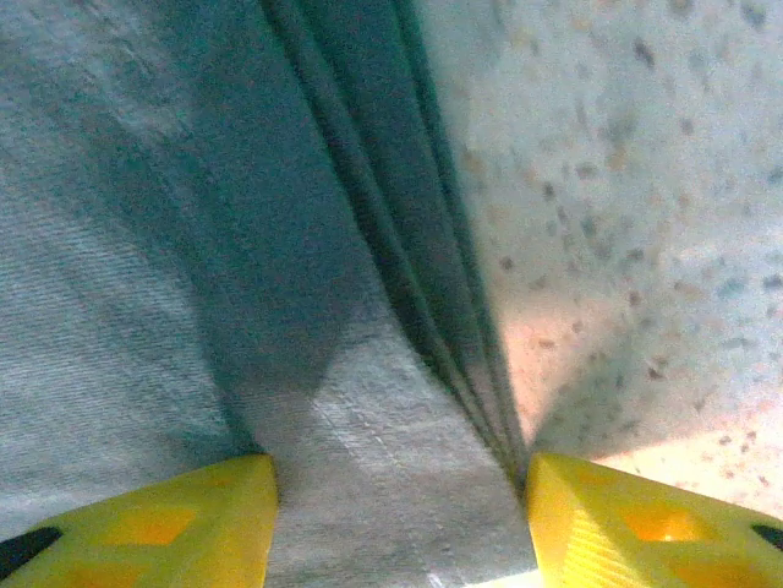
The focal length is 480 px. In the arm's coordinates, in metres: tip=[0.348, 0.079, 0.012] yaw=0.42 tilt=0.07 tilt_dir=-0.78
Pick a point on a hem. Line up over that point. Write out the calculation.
Hem: pixel (404, 406)
Going straight down, the gripper lands at: (400, 475)
Offset right in the image ~ 0.001 m
Offset up in the image ~ 0.019 m
Image right, in the arm's axes = (cos(yaw), sin(yaw)) = (cos(0.42), sin(0.42)) = (0.913, 0.408)
Image up, in the arm's axes = (-sin(yaw), cos(yaw)) = (-0.408, 0.913)
Move = offset right * image right + offset up * image up = 0.001 * (0.913, 0.408) + 0.019 * (-0.408, 0.913) = (-0.007, 0.018) m
Target = tip + move = (0.348, 0.079) + (-0.007, 0.018) = (0.341, 0.097) m
Length of the move = sqrt((-0.007)**2 + 0.018**2) = 0.019 m
Lined up before the move (within 0.02 m)? 0.019 < 0.02, so yes
